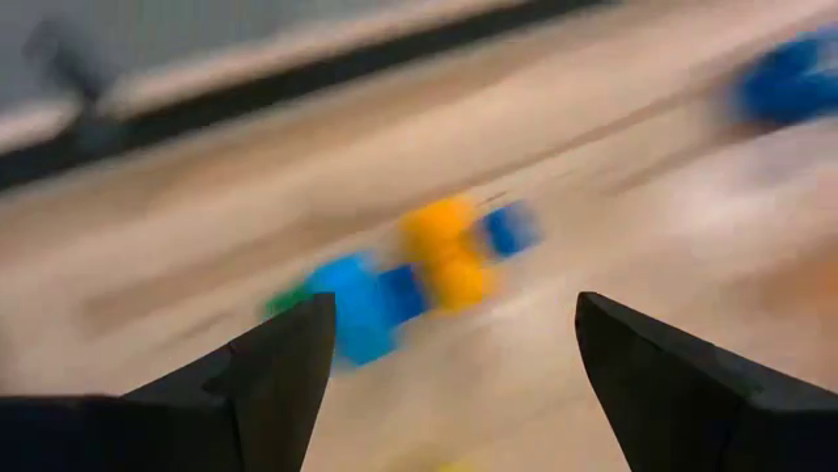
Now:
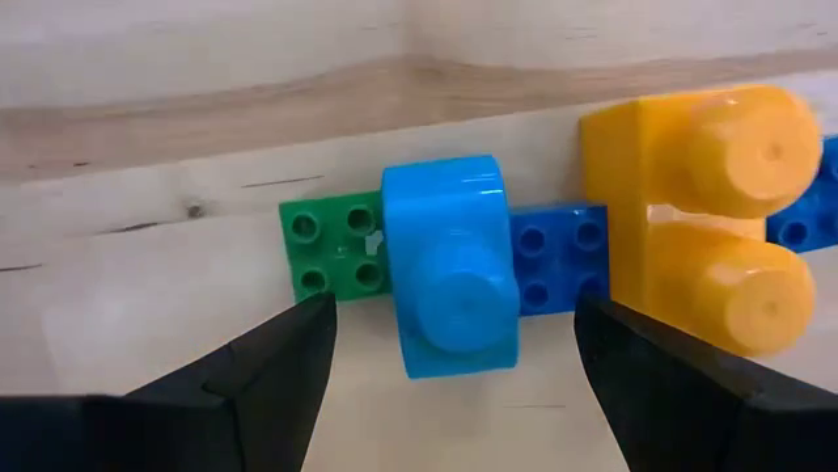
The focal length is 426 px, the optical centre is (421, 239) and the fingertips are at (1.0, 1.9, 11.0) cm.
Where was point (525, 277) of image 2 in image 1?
[389, 303]
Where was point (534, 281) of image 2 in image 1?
[393, 304]
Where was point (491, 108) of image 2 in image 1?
[347, 232]
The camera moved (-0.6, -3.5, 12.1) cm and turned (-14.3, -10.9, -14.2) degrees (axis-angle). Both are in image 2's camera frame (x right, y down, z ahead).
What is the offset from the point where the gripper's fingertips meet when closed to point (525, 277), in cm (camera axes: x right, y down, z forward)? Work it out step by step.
Same point in image 1: (389, 303)
Lens distortion: small
With the camera's turn undone = (389, 303) rotated by (14.3, 10.9, 14.2) degrees = (468, 197)
Parallax in y = 197 - 277 = -80 px
Pixels from centre = 197 - 239 = -42 px
Depth = (focal length · move down - pixels from centre · move ahead) / parallax = (426 · (-3.5) - (-42) · 12.1) / (-80) = (-1491 - (-508.2)) / (-80) = -982.8 / (-80) = 12.3 cm
Right of the camera = (x - centre x) · depth / focal length = (525 - 421) · 12.3 / 426 = 3.0 cm
Down from the camera = (y - centre y) · depth / focal length = (277 - 239) · 12.3 / 426 = 1.1 cm
From the fingertips = (right, down, depth) - fingertips = (3.0, 1.1, 12.3) - (1.0, 1.9, 11.0) = (2.0, -0.8, 1.3) cm
Between the fingers? no
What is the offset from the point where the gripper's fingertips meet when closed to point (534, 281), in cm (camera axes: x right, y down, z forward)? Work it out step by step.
Same point in image 1: (393, 304)
Lens distortion: small
With the camera's turn undone = (393, 304) rotated by (14.3, 10.9, 14.2) degrees = (472, 199)
Parallax in y = 199 - 281 = -82 px
Pixels from centre = 199 - 239 = -40 px
Depth = (focal length · move down - pixels from centre · move ahead) / parallax = (426 · (-3.5) - (-40) · 12.1) / (-82) = (-1491 - (-484)) / (-82) = -1007 / (-82) = 12.3 cm
Right of the camera = (x - centre x) · depth / focal length = (534 - 421) · 12.3 / 426 = 3.3 cm
Down from the camera = (y - centre y) · depth / focal length = (281 - 239) · 12.3 / 426 = 1.2 cm
From the fingertips = (right, down, depth) - fingertips = (3.3, 1.2, 12.3) - (1.0, 1.9, 11.0) = (2.3, -0.7, 1.3) cm
Between the fingers? no
